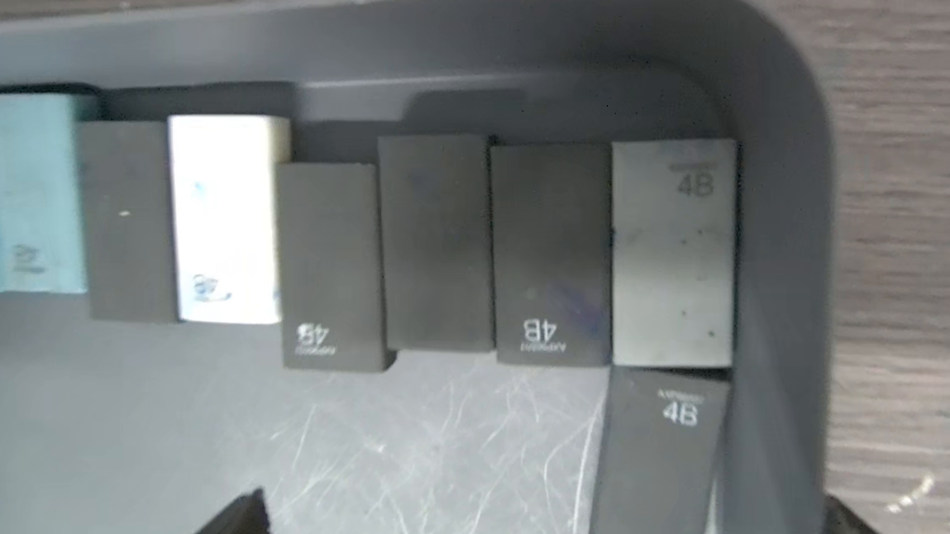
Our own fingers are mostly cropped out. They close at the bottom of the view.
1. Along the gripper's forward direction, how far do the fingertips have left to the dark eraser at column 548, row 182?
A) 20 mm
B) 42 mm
B)
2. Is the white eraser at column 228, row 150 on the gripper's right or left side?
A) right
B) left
B)
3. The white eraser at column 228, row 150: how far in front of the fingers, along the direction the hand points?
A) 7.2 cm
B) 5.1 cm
B)
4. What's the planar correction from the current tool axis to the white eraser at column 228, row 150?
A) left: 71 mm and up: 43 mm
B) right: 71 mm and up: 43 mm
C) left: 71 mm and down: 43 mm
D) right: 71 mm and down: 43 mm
A)
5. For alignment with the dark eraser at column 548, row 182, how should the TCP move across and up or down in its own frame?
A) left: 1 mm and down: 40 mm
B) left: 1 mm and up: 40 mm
B)
